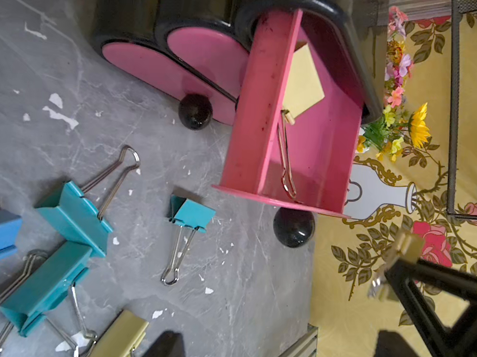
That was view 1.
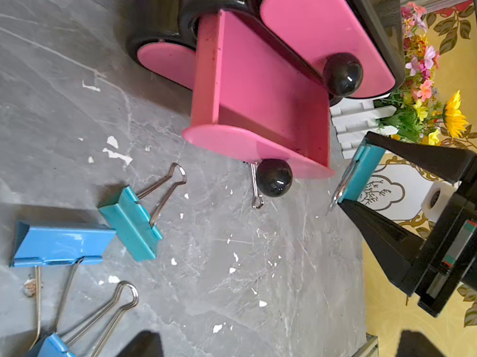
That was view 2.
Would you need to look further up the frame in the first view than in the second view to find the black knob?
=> no
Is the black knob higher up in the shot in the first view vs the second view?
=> no
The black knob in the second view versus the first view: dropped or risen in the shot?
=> risen
